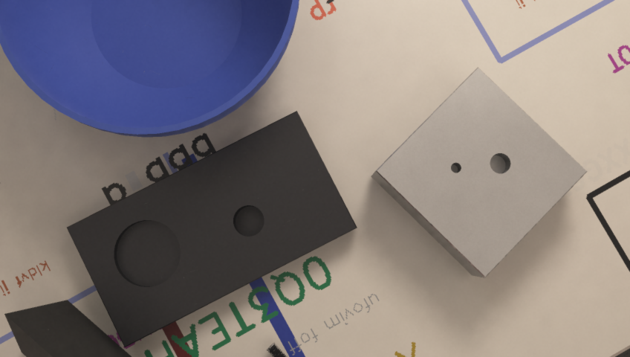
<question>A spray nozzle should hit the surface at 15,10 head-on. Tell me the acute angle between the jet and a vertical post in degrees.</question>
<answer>77°</answer>
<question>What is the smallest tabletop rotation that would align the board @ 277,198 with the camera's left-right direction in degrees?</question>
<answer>27°</answer>
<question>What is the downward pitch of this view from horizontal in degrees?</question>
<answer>85°</answer>
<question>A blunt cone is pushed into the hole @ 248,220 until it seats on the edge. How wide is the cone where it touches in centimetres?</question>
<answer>1.6 cm</answer>
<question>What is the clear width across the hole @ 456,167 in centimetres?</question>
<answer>0.5 cm</answer>
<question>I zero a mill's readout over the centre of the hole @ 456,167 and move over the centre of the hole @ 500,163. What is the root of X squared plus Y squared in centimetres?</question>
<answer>2.1 cm</answer>
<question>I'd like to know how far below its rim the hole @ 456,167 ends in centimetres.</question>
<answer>0.9 cm</answer>
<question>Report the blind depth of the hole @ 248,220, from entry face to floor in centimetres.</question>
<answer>1.2 cm</answer>
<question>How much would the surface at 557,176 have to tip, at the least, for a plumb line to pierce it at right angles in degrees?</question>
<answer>0°</answer>
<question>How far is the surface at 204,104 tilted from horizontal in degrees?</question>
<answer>47°</answer>
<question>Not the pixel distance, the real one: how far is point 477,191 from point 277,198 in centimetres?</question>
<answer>9.9 cm</answer>
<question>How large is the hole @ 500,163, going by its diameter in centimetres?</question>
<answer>1.0 cm</answer>
